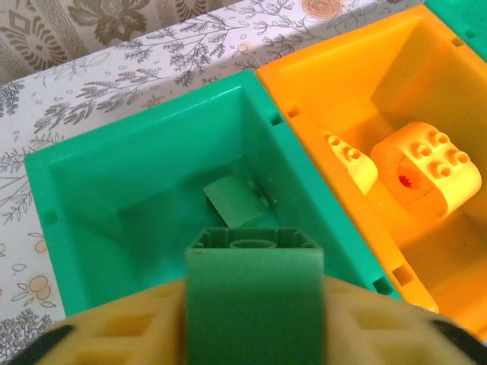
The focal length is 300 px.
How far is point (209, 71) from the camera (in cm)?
25.7
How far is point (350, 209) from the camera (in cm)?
13.0
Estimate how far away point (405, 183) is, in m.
0.197
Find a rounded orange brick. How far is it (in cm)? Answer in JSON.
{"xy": [426, 171], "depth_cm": 17.9}
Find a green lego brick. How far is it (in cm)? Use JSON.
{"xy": [253, 289], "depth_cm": 6.9}
